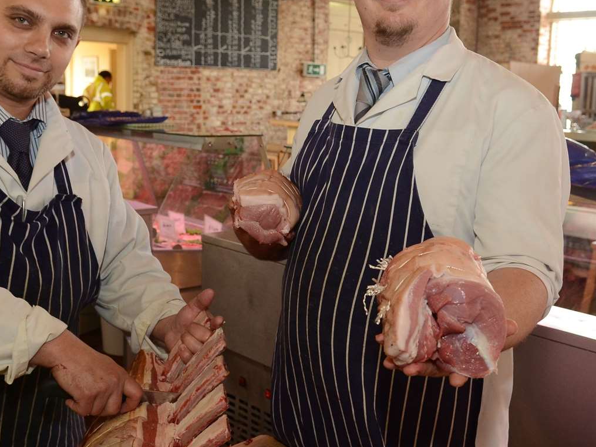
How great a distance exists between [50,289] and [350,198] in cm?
76

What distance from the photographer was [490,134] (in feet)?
5.15

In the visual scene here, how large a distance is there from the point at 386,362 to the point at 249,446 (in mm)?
875

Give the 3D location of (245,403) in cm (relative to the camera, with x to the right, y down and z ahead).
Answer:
(-19, 65, 269)

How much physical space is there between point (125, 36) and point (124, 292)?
28.2 ft

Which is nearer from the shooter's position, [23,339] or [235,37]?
[23,339]

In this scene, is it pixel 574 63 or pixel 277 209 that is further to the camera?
pixel 574 63

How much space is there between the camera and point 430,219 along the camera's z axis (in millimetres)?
1608

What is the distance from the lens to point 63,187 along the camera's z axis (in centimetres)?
188

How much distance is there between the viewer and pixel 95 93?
8.88m

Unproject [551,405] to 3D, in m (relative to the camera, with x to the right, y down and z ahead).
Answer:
(0.67, 0.48, 2.02)

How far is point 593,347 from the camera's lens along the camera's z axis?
1.93 m

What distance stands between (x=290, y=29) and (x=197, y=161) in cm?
805

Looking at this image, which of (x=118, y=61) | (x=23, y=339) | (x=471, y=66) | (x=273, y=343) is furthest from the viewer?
(x=118, y=61)

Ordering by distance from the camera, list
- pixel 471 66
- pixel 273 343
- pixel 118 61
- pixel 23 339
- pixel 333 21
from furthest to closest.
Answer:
pixel 333 21 → pixel 118 61 → pixel 273 343 → pixel 471 66 → pixel 23 339

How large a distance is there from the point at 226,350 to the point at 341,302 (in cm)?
112

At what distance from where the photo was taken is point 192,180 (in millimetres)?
4191

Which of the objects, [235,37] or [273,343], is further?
[235,37]

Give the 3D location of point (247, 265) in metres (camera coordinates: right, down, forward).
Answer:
(-0.18, 0.15, 2.60)

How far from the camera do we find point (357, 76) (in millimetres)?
1909

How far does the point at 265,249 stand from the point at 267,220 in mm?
201

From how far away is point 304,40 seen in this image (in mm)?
11923

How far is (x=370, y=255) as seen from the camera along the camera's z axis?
1658 mm
